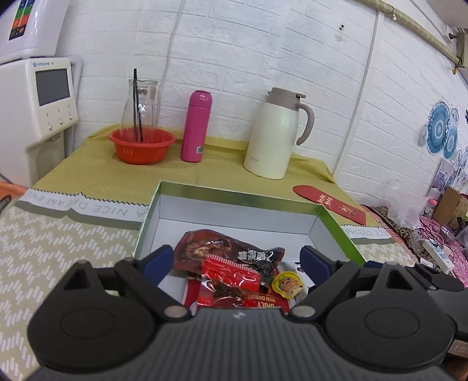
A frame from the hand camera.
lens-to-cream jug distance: 58.4 centimetres
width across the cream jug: 14.8 centimetres
